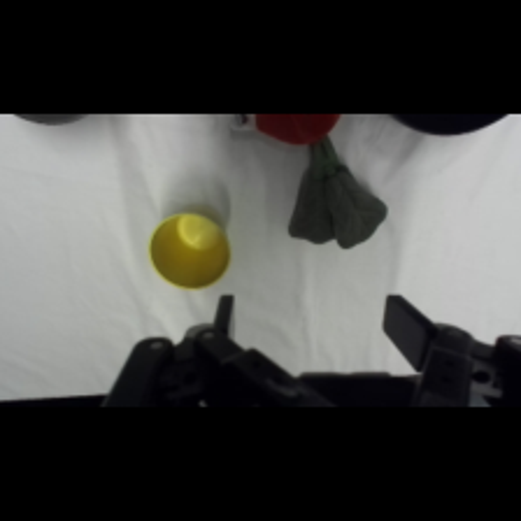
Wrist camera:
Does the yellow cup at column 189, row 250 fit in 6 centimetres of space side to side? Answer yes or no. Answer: no
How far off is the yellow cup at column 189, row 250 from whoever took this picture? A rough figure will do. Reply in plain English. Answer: The yellow cup at column 189, row 250 is at a depth of 35 centimetres.
